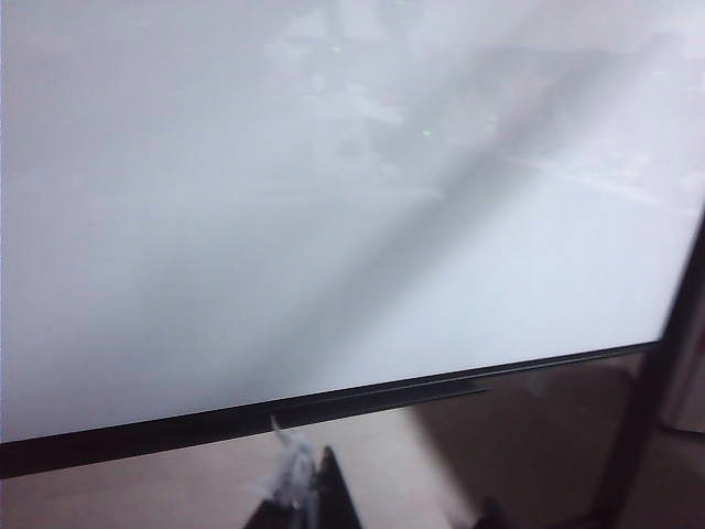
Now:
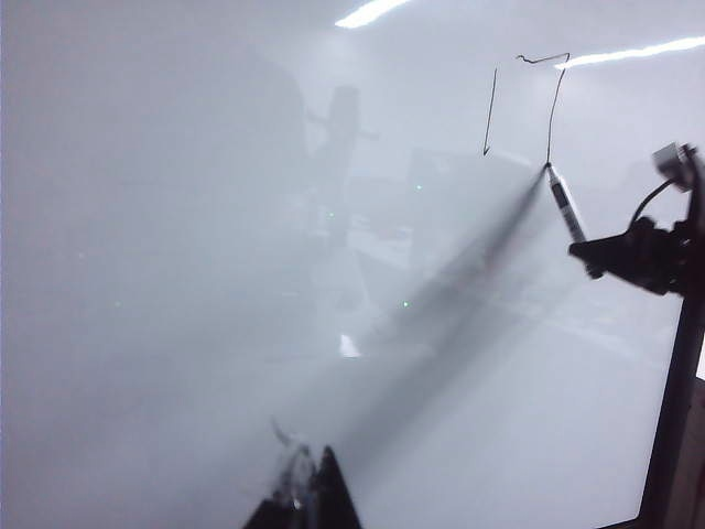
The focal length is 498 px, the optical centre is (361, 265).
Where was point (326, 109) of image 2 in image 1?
out of view
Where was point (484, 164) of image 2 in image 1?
out of view
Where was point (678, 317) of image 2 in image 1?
out of view
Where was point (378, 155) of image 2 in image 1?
out of view
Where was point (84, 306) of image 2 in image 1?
out of view
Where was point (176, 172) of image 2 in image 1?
out of view
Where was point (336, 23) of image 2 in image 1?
out of view
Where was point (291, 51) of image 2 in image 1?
out of view
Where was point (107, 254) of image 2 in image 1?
out of view
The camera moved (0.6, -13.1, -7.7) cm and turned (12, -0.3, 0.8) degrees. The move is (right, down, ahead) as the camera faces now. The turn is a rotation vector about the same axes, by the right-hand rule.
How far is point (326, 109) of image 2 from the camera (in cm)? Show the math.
Match in image 1: out of view, so can't triangulate
Depth by eye ≈ 39.6 cm
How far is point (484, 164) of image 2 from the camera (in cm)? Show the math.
Match in image 1: out of view, so can't triangulate
Depth by eye ≈ 47.8 cm
